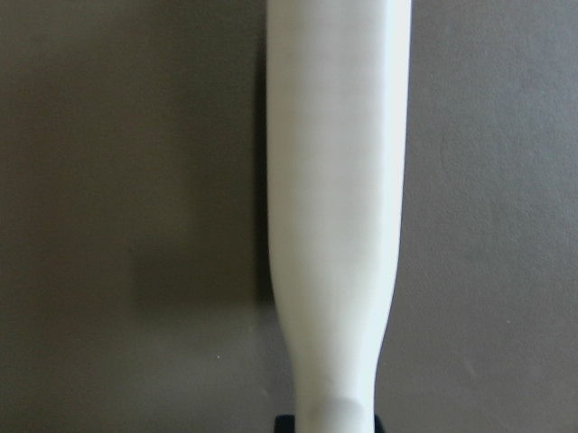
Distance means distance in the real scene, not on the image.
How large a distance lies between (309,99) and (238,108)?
0.209 feet

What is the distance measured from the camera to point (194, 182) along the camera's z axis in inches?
6.96

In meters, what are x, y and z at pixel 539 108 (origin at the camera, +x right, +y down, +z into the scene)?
(0.106, -0.045, 0.176)

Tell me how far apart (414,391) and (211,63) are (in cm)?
16.8

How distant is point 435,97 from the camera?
0.175 m

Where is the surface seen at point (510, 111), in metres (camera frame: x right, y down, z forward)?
(0.093, -0.044, 0.176)

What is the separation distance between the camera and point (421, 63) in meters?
0.173

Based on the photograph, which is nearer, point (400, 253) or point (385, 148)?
point (385, 148)

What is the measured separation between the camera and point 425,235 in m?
0.181

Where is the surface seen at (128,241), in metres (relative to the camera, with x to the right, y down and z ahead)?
(-0.069, 0.011, 0.179)

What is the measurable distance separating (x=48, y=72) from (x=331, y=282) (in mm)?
145

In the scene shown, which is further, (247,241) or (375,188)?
(247,241)

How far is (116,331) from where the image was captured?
0.599 feet

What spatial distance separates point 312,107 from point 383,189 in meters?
0.031

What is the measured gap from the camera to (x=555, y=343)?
0.615 ft

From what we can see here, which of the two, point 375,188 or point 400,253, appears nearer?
point 375,188

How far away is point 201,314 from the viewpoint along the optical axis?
0.183 m

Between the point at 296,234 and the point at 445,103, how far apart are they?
0.325 feet

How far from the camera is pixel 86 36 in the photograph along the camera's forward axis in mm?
170

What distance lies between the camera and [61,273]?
179 mm

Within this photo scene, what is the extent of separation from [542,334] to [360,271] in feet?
0.400
